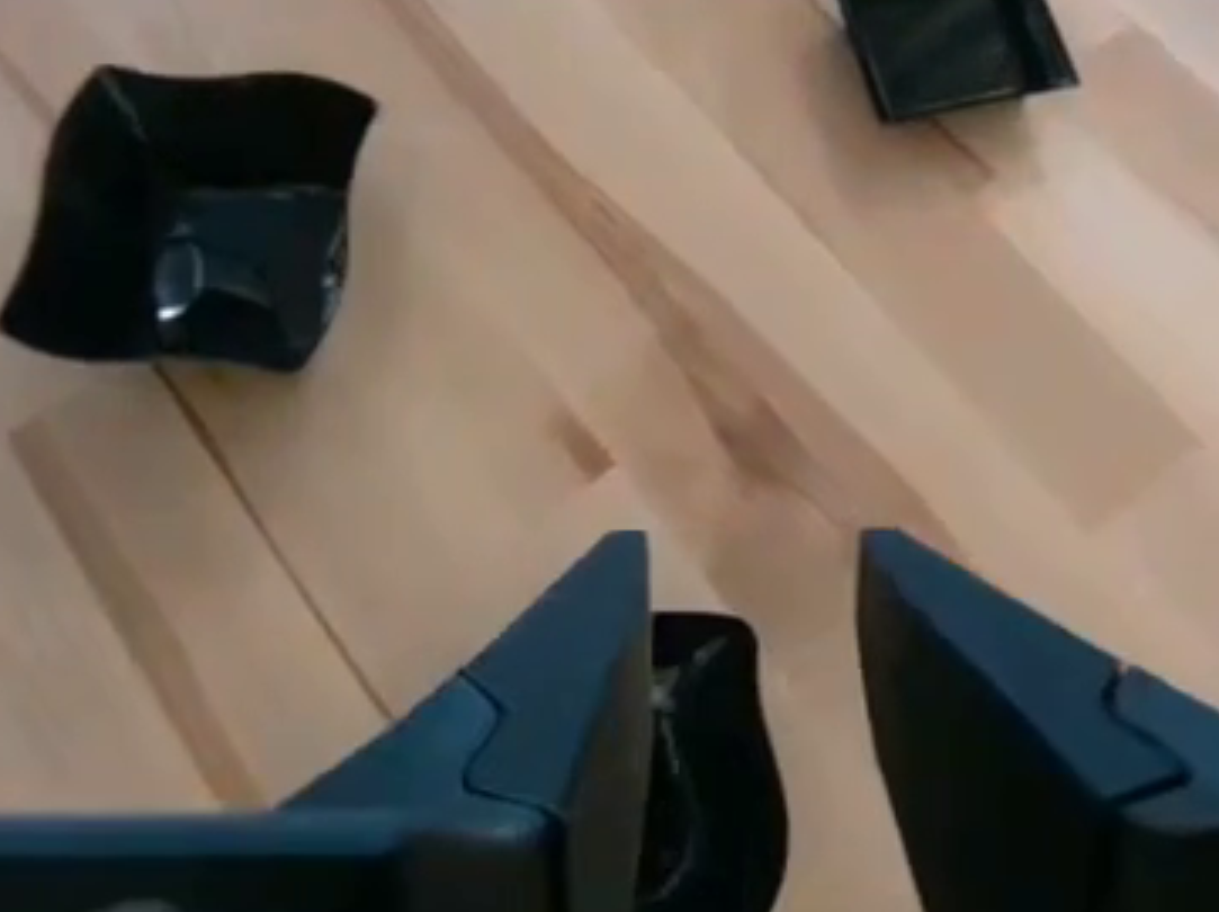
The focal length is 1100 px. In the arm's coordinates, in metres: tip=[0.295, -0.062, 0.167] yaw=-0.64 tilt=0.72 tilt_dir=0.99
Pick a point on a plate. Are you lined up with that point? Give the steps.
Plate: pixel (707, 812)
Where the gripper would land, going straight down: (761, 722)
Gap right in the image ≈ -0.013 m
Gap up in the image ≈ -0.020 m
Image right, in the arm's axes = (cos(yaw), sin(yaw)) = (cos(-0.64), sin(-0.64)) = (0.802, -0.597)
Image up, in the arm's axes = (-sin(yaw), cos(yaw)) = (0.597, 0.802)
Move = gap right · image right + gap up · image up = -0.013 · (0.802, -0.597) + (-0.020) · (0.597, 0.802) = (-0.022, -0.008) m
Target = tip + move = (0.295, -0.062) + (-0.022, -0.008) = (0.273, -0.070) m
Distance to move = √((-0.022)² + (-0.008)²) = 0.023 m
Lined up (within 0.02 m)? 0.023 ≥ 0.02, so no
